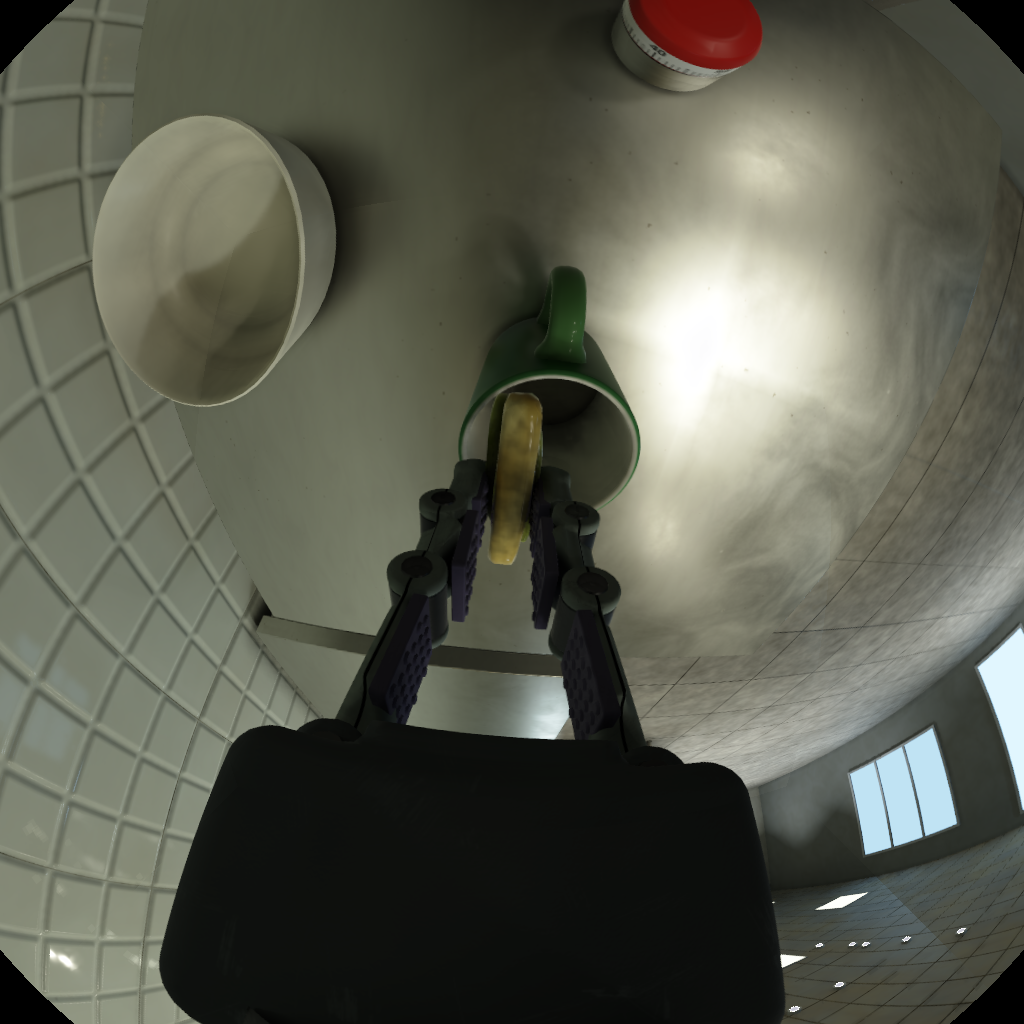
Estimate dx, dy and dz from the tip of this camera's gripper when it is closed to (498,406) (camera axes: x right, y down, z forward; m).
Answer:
(-0.003, -0.034, -0.017)

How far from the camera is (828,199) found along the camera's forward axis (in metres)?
0.14

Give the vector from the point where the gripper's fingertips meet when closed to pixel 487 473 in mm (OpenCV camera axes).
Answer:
(-7, -14, 0)

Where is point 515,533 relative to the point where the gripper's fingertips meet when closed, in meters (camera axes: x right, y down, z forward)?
(0.002, 0.007, 0.005)

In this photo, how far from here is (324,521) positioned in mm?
343

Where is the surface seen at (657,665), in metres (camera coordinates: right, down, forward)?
(0.809, 0.853, 2.049)

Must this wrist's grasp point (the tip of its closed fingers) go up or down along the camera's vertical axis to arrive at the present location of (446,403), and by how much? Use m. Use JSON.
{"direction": "up", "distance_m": 0.073}

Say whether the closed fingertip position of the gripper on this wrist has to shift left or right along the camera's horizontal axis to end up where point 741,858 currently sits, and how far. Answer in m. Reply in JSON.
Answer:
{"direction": "right", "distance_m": 0.030}

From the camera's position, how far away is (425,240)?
0.625 ft

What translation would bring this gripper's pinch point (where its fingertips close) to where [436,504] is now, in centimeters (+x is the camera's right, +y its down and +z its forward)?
(-2.1, -0.3, -2.1)

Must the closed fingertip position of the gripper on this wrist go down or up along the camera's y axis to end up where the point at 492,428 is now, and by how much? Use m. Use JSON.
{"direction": "up", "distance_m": 0.028}

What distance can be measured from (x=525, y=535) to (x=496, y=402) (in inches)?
2.26

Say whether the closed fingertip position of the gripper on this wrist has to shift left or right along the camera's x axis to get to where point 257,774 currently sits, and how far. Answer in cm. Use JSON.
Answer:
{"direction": "left", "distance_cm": 3.1}

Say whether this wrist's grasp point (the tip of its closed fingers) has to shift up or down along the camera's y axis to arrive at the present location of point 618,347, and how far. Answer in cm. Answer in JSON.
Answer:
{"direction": "up", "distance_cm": 10.2}

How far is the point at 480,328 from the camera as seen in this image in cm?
22.7

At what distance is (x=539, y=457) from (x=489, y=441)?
18 millimetres

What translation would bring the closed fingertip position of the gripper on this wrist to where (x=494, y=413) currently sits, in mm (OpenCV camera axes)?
(-4, -32, -15)

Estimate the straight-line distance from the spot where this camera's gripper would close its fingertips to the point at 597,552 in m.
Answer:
0.23

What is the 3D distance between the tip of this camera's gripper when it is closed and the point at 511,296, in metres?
0.14
